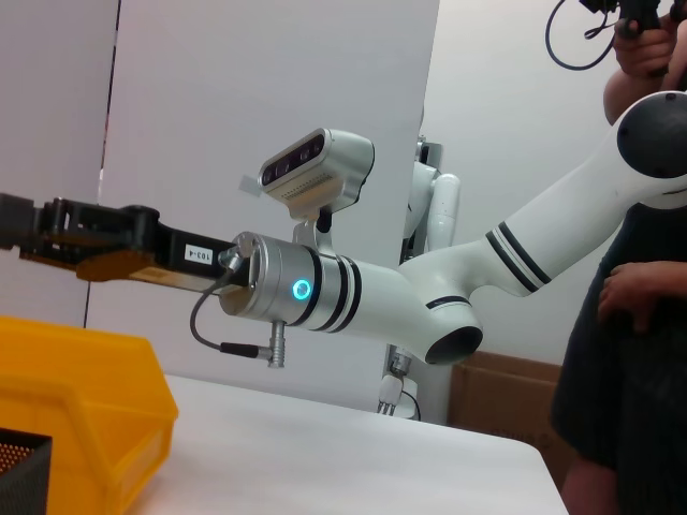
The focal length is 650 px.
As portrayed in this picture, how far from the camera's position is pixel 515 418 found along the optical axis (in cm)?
255.1

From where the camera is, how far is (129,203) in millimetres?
854

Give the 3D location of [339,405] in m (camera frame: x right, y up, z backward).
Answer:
(0.004, -0.189, -0.853)

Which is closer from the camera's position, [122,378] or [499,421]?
[122,378]

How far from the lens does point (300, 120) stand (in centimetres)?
82.3

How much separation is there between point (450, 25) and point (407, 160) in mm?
2077

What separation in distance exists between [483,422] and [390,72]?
6.687ft

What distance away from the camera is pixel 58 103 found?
73.4cm

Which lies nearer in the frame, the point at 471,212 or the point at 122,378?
the point at 122,378

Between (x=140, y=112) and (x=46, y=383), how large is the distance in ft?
1.64

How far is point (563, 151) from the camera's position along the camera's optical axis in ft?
8.83

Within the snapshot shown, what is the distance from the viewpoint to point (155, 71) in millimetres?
834

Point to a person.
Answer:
(644, 323)

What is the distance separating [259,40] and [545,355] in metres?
2.43

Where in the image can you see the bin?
(75, 397)

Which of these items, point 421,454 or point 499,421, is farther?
point 499,421

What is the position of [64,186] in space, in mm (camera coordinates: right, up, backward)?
(-319, 88, -776)

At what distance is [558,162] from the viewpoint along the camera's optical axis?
269.8 centimetres

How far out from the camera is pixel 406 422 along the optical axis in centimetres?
80.3
